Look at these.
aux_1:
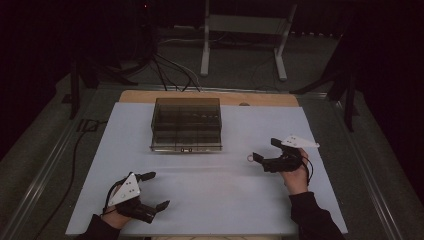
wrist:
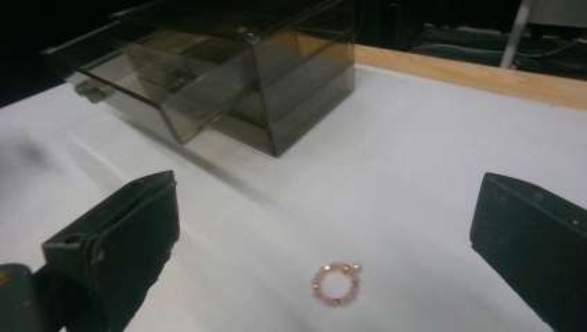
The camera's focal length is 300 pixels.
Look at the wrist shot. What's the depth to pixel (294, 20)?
227 millimetres
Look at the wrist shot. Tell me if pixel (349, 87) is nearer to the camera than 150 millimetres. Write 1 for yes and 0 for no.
0
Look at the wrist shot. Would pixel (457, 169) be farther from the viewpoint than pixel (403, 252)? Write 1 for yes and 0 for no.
1
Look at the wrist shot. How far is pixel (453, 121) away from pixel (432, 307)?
179 millimetres
